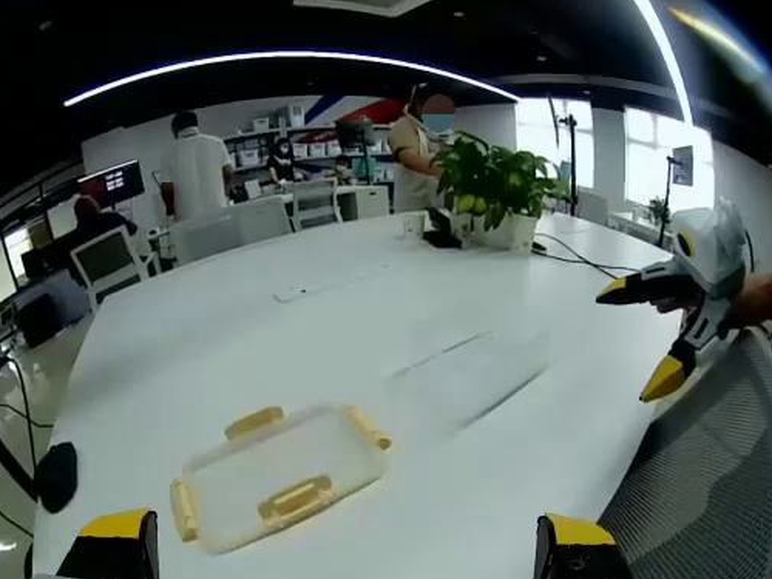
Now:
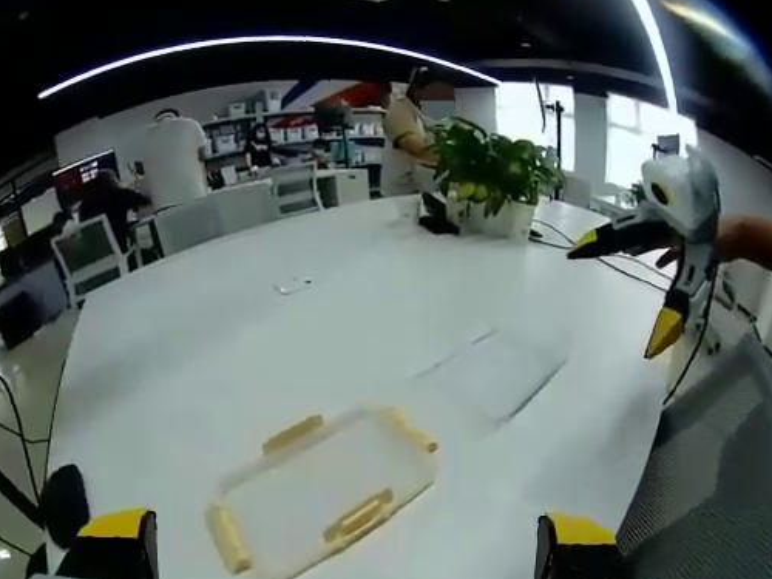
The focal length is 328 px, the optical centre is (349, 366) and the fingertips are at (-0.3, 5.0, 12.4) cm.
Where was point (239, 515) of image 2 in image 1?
[197, 491]
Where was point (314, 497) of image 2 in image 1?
[265, 481]
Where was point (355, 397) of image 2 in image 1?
[322, 395]
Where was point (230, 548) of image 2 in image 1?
[183, 519]
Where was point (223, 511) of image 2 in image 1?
[182, 486]
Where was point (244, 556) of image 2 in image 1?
[192, 526]
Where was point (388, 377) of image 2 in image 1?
[358, 378]
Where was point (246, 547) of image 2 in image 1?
[196, 519]
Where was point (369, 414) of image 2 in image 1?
[331, 411]
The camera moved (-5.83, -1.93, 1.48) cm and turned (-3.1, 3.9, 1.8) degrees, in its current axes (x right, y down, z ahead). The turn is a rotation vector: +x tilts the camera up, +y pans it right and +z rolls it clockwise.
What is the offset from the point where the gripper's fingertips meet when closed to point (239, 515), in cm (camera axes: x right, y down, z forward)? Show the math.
Match in image 1: (197, 491)
Lens distortion: too large to triangulate
Depth ~ 24.1 cm
Right of the camera ~ -9.1 cm
Down from the camera ~ 12.3 cm
Offset = (right, down, depth) - fingertips = (-9.1, 12.3, 24.1) - (-0.3, 5.0, 12.4) = (-8.8, 7.3, 11.7) cm
Would the fingertips close on that exact spot? no
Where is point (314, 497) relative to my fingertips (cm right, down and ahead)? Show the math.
Match in image 1: (265, 481)
Lens distortion: small
Corrected for the turn = (265, 481) rotated by (3.1, -3.9, -1.8) degrees = (246, 466)
Disparity in x = 246 - 314 = -68 px
Pixels from centre = 246 - 349 = -103 px
Depth = (focal length * move right - pixels from centre * move ahead) / disparity = (328 * (-5.83) - (-103) * 1.48) / (-68) = (-1912.24 - (-152.44)) / (-68) = -1759.8 / (-68) = 25.9 cm
Right of the camera ~ -3.0 cm
Down from the camera ~ 11.0 cm
Offset = (right, down, depth) - fingertips = (-3.0, 11.0, 25.9) - (-0.3, 5.0, 12.4) = (-2.7, 6.0, 13.5) cm
Would the fingertips close on that exact spot? no
